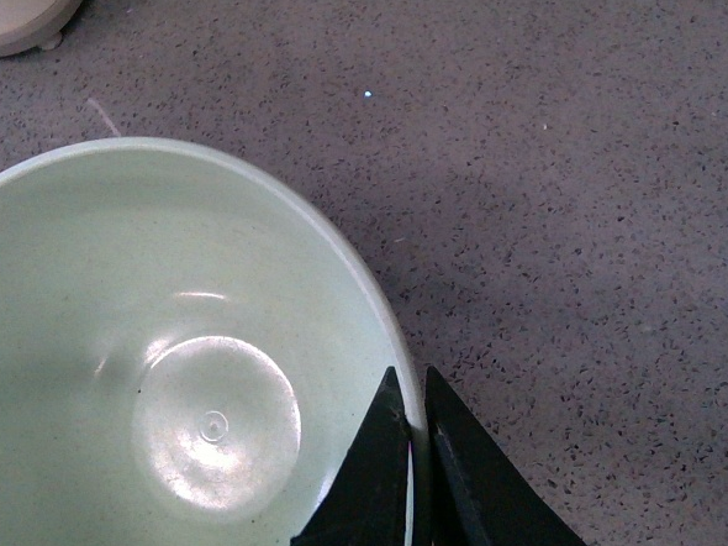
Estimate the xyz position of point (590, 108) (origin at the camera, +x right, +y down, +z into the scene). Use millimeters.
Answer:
(99, -72, 215)

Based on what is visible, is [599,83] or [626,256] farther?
[599,83]

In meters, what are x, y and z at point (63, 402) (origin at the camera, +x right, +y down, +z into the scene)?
(-0.085, 0.037, 0.138)

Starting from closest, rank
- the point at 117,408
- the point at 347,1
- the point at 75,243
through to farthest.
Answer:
the point at 75,243 → the point at 117,408 → the point at 347,1

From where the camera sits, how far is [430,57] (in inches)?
8.95

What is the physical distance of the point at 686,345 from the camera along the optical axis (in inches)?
7.20

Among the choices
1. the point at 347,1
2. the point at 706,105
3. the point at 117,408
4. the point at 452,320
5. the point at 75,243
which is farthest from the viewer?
the point at 347,1

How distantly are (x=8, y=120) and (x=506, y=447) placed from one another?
25.9 centimetres

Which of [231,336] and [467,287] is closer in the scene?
[231,336]

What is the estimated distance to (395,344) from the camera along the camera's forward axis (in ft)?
0.284

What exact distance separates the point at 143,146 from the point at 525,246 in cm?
15.1

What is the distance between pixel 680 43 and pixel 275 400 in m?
0.236

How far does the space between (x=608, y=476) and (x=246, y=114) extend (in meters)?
0.205

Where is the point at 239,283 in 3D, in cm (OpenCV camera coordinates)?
(-3.4, 0.3, 13.6)

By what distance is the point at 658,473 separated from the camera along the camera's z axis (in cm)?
17.0

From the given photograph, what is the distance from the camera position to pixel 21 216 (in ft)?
0.347

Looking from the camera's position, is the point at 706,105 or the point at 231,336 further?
the point at 706,105

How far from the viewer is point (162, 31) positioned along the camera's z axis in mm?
239

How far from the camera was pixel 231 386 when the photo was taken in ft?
0.474

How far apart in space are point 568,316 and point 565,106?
3.73 inches

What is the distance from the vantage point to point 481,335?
187mm

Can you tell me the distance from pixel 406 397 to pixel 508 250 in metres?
0.125

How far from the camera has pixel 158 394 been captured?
0.477 ft
